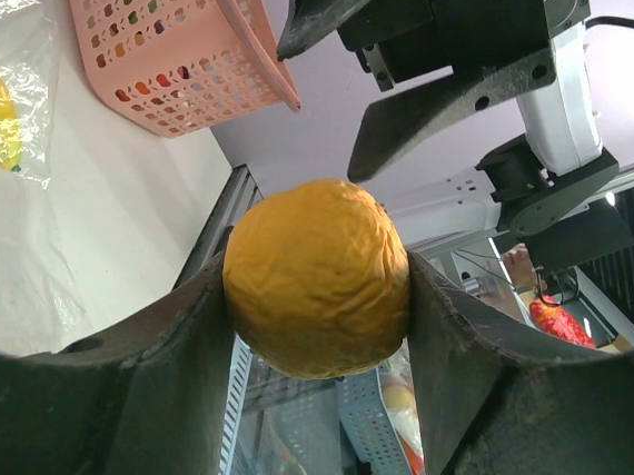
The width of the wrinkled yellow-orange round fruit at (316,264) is 50 mm.
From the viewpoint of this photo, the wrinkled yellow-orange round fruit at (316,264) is 107 mm away.
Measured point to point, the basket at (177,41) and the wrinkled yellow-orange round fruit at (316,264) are 355 mm apart.
